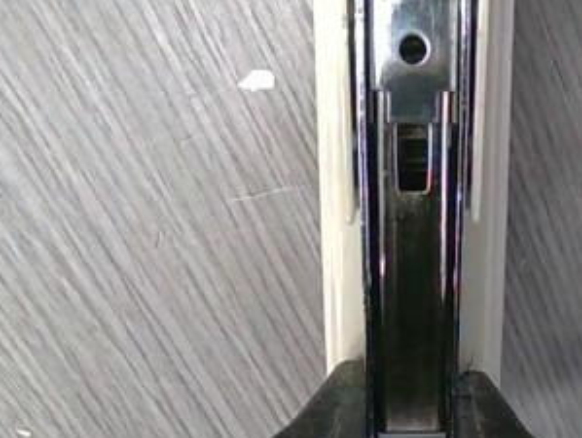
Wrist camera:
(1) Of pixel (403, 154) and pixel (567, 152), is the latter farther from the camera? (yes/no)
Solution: Yes
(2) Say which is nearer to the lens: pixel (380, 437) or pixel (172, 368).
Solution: Pixel (380, 437)
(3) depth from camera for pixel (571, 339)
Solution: Roughly 0.147 m
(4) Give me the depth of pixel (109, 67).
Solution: Roughly 0.143 m
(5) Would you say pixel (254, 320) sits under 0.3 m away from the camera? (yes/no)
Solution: Yes
